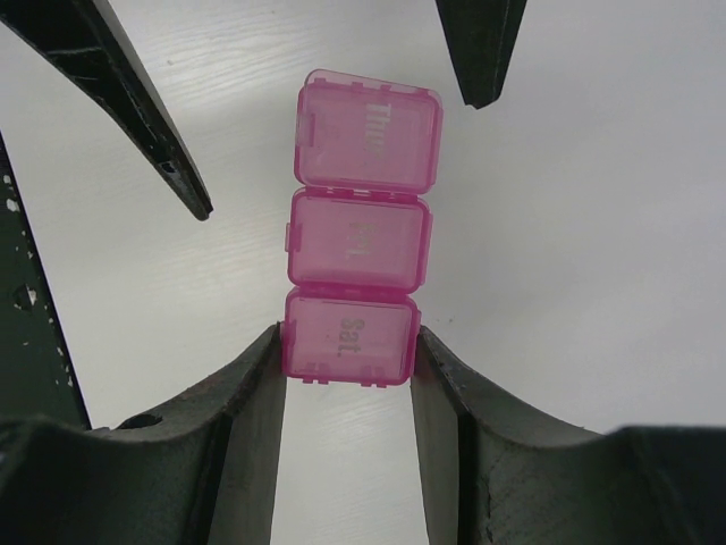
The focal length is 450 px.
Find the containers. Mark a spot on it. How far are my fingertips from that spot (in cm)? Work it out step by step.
Where the fingertips would meet: at (351, 336), depth ≈ 14.9 cm
Containers: at (356, 239), depth ≈ 12.6 cm
Ahead = object depth − fingertip depth = 12.6 − 14.9 = -2.3 cm
Right of the fingertips ≈ 0.2 cm
Down from the fingertips ≈ -3.1 cm
Straight-line distance = √(ahead² + right² + down²) = √((-2.3)² + 0.2² + (-3.1)²) = 3.9 cm
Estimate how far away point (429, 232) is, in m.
0.125
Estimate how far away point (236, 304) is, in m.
0.316
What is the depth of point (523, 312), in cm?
32.1
